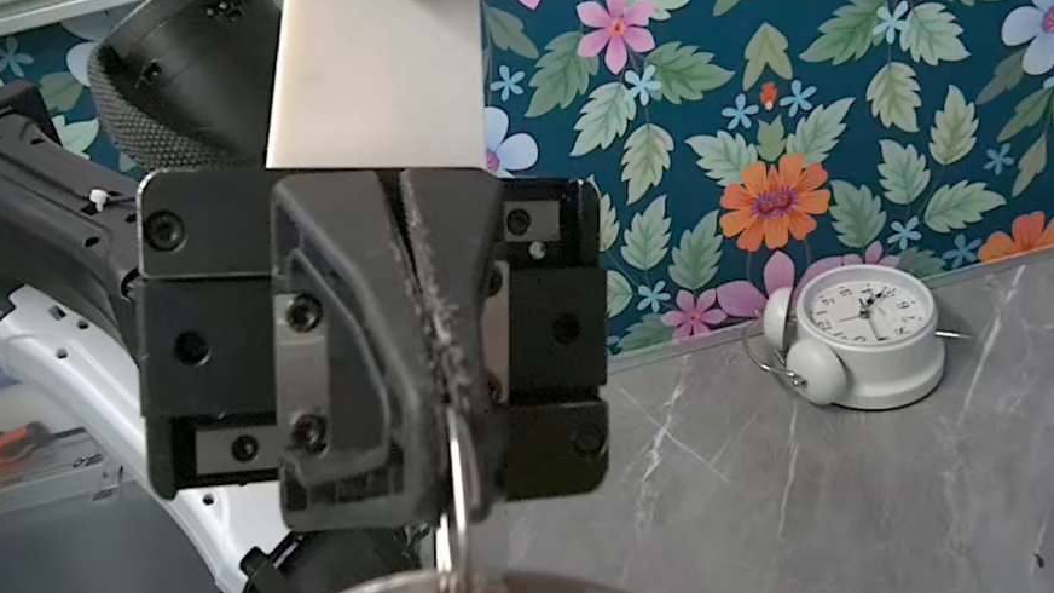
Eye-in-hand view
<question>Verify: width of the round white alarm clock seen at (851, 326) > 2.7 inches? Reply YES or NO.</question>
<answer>YES</answer>
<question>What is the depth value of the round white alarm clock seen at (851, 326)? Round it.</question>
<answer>Looks like 25 inches.</answer>
